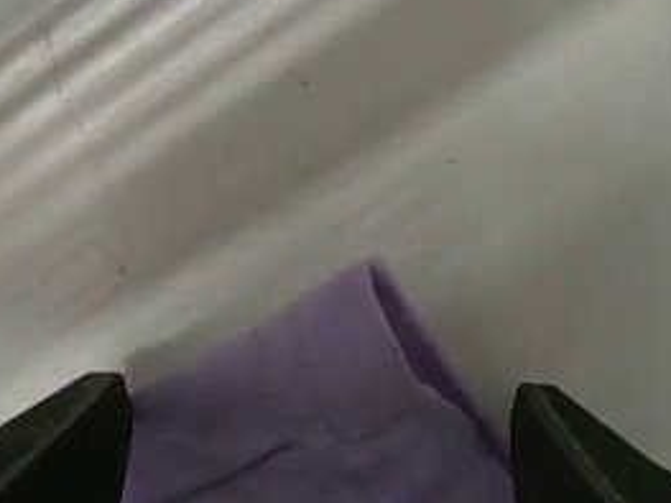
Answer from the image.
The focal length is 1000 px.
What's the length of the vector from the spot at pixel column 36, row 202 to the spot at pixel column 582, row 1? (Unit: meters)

about 0.085 metres

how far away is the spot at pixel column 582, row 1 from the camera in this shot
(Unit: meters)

about 0.141 metres

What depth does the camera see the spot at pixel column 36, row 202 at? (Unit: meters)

about 0.151 metres

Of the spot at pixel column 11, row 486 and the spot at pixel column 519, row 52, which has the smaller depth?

the spot at pixel column 11, row 486

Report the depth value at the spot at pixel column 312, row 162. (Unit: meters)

about 0.148 metres

